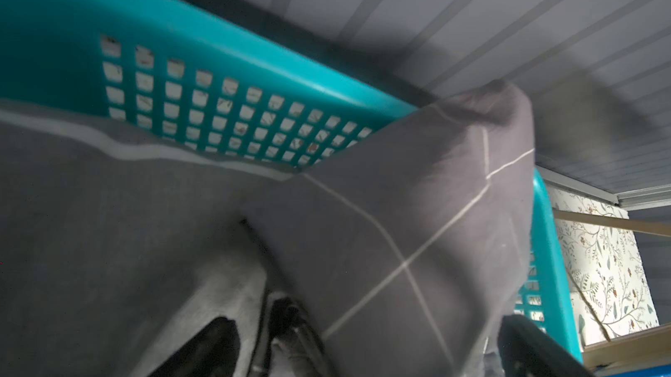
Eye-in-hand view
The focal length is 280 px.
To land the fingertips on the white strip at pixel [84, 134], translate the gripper 0.089 meters to the left, 0.058 meters up and 0.022 meters forward.
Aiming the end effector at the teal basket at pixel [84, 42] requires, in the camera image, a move up.
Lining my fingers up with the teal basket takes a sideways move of 0.100 meters to the left.
